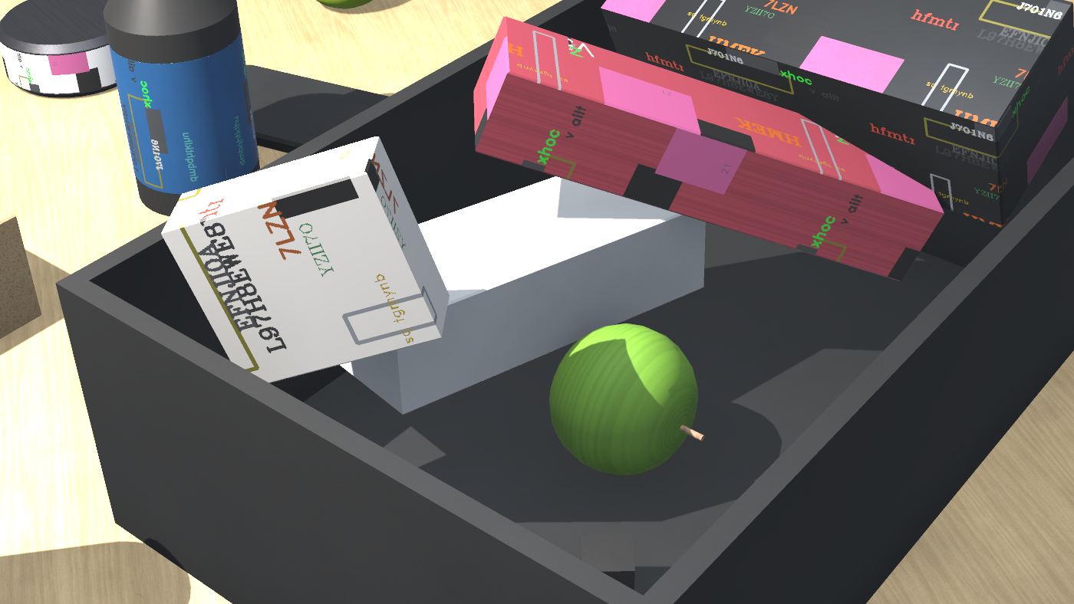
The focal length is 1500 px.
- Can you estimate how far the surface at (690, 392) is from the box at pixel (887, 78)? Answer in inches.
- About 5.9 inches
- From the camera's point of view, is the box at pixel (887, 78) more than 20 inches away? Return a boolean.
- True
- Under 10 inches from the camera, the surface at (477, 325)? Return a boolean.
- False
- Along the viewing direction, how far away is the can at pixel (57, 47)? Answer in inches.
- About 34.5 inches
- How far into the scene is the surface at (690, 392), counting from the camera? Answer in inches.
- About 23.6 inches
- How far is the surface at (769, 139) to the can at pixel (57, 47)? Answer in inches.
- About 18.3 inches
